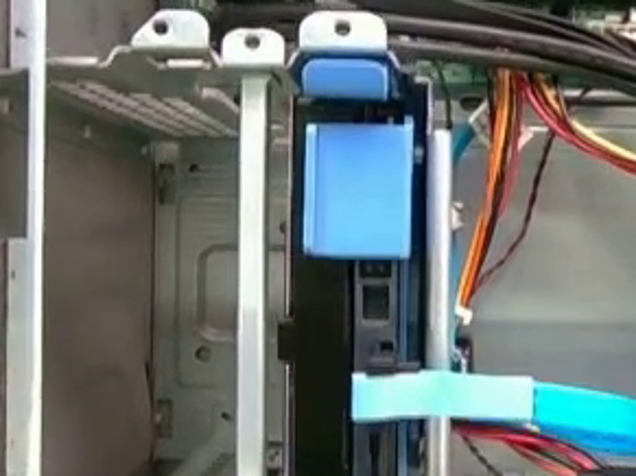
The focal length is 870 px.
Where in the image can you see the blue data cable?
(521, 407)

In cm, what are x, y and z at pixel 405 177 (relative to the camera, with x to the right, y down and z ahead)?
(1.8, -1.2, 17.3)

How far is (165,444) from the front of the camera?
0.334 m

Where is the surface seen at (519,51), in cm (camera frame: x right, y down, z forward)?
(5.8, -5.4, 24.3)

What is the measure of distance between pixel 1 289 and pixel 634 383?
0.239m

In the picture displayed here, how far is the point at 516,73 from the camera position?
9.98 inches

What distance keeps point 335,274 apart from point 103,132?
0.404 feet

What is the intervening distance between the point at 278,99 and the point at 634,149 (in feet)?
0.619

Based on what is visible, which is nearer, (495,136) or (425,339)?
(425,339)

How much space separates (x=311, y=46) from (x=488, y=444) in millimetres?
198

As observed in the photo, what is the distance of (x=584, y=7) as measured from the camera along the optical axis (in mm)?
302

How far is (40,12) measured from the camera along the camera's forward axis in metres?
0.169

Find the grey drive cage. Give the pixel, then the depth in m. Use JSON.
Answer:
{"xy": [151, 354], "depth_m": 0.327}

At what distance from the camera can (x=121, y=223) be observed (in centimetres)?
29.6

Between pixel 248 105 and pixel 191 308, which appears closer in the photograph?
pixel 248 105

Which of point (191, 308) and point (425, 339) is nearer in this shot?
point (425, 339)

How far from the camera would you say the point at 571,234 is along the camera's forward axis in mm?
323

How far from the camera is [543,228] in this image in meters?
0.324

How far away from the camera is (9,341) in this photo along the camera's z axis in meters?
0.170

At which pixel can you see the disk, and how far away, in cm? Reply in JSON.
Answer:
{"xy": [357, 193], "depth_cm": 17.3}
